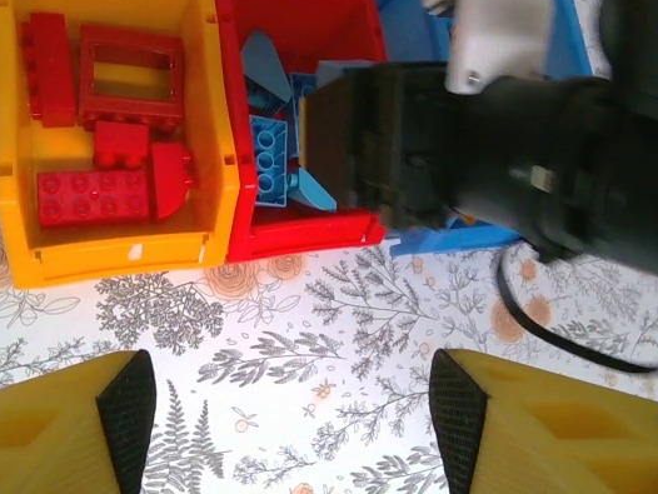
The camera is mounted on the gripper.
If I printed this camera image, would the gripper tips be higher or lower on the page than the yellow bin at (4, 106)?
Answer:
lower
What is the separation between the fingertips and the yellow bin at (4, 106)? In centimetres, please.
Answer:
21.1 cm
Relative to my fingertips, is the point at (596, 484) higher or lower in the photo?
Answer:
lower
